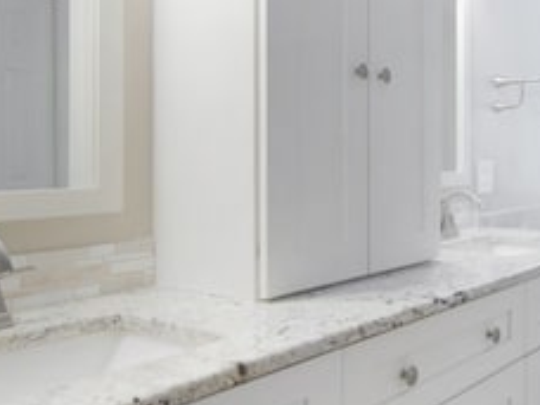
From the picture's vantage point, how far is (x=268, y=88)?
136 cm

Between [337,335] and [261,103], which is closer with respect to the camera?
[337,335]

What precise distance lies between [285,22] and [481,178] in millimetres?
1334

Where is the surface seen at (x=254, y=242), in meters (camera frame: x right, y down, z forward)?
(-0.02, 0.07, 1.40)

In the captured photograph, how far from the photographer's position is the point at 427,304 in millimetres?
1306

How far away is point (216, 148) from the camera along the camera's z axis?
1.45 metres

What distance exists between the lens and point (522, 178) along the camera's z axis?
271 cm

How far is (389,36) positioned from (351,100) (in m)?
0.22

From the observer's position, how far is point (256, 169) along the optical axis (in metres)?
1.39

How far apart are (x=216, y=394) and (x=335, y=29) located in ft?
2.73

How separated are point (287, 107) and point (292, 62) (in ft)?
0.30

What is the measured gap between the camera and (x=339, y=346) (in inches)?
45.0

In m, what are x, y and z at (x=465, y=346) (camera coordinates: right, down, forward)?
(0.40, 0.30, 1.42)

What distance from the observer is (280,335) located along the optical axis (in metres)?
1.14

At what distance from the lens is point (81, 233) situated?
1479mm

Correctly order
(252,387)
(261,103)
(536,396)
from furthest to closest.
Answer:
(536,396) → (261,103) → (252,387)

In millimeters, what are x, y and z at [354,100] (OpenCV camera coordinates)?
(190, -227, 1557)

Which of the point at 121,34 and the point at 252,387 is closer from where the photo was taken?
the point at 252,387

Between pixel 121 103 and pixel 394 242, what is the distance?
2.21 feet

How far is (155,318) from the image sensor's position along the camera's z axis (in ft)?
4.31

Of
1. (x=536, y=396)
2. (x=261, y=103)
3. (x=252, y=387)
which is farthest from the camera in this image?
(x=536, y=396)

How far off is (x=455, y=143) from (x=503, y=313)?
96cm
